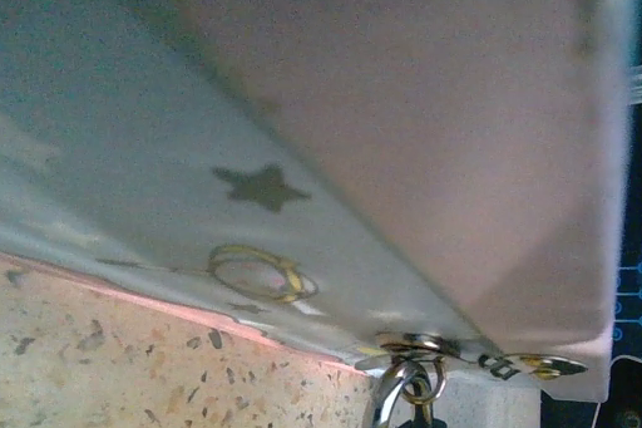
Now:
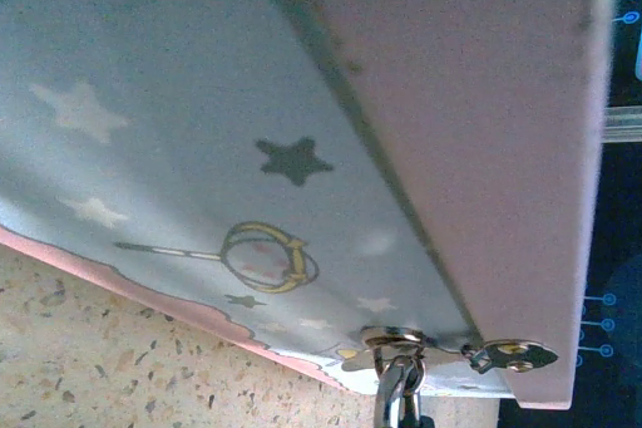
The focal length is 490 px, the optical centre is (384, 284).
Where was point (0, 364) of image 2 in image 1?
[40, 426]
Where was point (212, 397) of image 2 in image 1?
[270, 425]
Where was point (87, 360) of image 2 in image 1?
[135, 407]
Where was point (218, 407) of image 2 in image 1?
out of view
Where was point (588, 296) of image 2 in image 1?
[622, 267]
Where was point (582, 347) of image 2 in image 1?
[620, 319]
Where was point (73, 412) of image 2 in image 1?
out of view
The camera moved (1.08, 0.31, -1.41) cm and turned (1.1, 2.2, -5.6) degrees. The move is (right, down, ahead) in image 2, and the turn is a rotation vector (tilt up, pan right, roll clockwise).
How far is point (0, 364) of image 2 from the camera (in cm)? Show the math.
Same point in image 1: (40, 426)
Lens distortion: small
With the camera's turn undone = (40, 426) rotated by (-1.1, -2.2, 5.6) degrees = (-4, 404)
Shift in y = 404 - 364 = 40 px
Pixels from centre = 404 - 284 = 120 px
Depth = (focal length * move down - pixels from centre * move ahead) / shift = (490 * 0.31 - 120 * (-1.41)) / 40 = (151.9 - (-169.2)) / 40 = 321.1 / 40 = 8.0 cm
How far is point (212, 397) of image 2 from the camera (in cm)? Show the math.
Same point in image 1: (270, 425)
Lens distortion: small
With the camera's turn undone = (270, 425) rotated by (-1.1, -2.2, 5.6) degrees = (235, 424)
Shift in y = 424 - 397 = 27 px
Pixels from centre = 424 - 284 = 140 px
Depth = (focal length * move down - pixels from centre * move ahead) / shift = (490 * 0.31 - 140 * (-1.41)) / 27 = (151.9 - (-197.4)) / 27 = 349.3 / 27 = 12.9 cm
